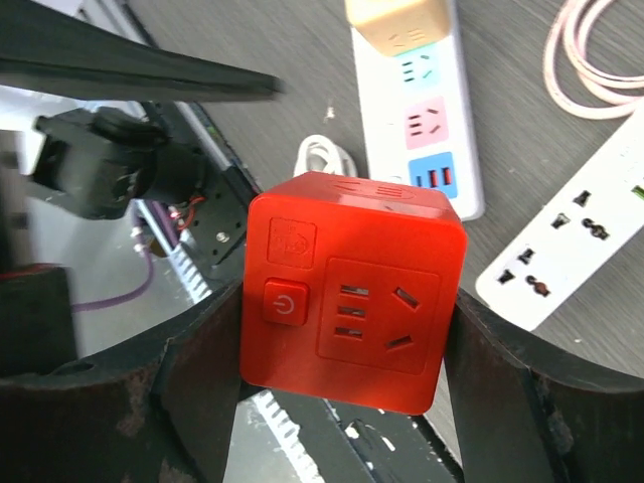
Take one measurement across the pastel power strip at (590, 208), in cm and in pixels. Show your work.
Actual span ≈ 4.9 cm
Endpoints: (567, 184), (624, 244)
Span in pixels = √((624 - 567)² + (244 - 184)²) = 83 px
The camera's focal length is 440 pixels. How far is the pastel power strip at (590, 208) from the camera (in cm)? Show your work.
Depth = focal length · actual span / span in pixels = 440 · 4.9 / 83 = 26.0 cm
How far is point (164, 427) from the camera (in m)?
0.080
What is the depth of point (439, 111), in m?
0.313
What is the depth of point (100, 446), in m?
0.061
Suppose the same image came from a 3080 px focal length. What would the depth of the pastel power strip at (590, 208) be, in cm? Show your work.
Depth = focal length · actual span / span in pixels = 3080 · 4.9 / 83 = 181.8 cm
